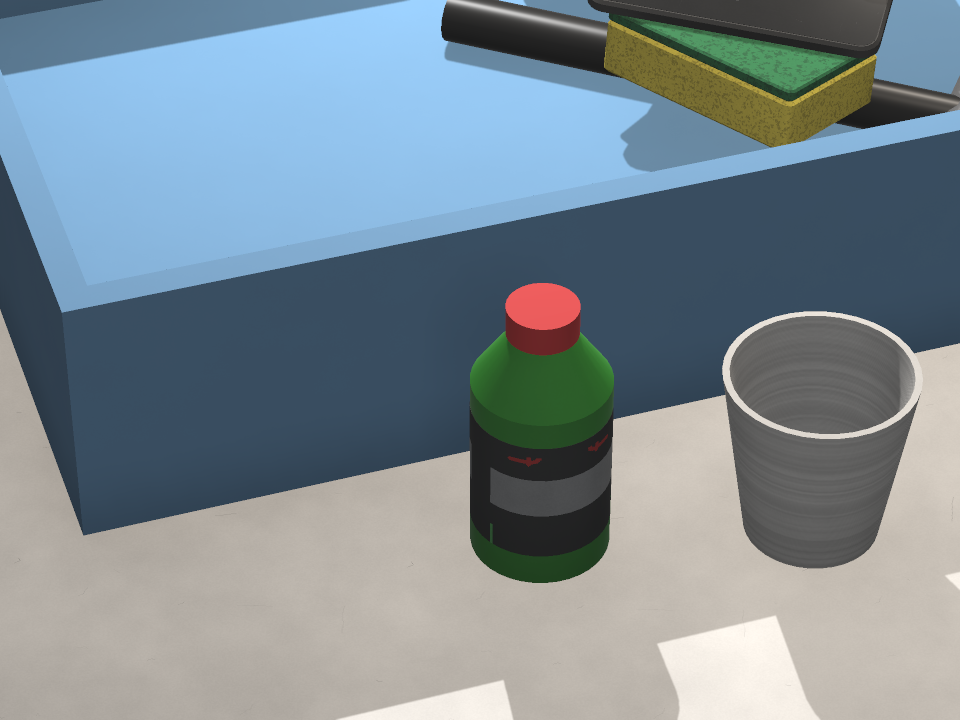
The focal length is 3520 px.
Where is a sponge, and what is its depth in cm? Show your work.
Position in the image: (740, 78)
Edge pixels: (604, 67), (861, 106)
Size in the image = sqrt((861 - 604)^2 + (106 - 67)^2) = 260 px
Actual size ≈ 12.4 cm
Depth = focal length * actual size / size in the image = 3520 * 12.4 / 260 = 167.9 cm
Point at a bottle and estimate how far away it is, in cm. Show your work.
Position in the image: (541, 442)
Edge pixels: (470, 432), (612, 432)
Size in the image = 612 - 470 = 142 px
Actual size ≈ 5.7 cm
Depth = focal length * actual size / size in the image = 3520 * 5.7 / 142 = 141.3 cm
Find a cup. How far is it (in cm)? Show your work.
Position in the image: (819, 392)
Edge pixels: (813, 311), (848, 561)
Size in the image = sqrt((848 - 813)^2 + (561 - 311)^2) = 252 px
Actual size ≈ 10.5 cm
Depth = focal length * actual size / size in the image = 3520 * 10.5 / 252 = 146.7 cm
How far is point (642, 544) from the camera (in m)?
1.475
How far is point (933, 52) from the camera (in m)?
1.750
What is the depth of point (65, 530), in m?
1.482
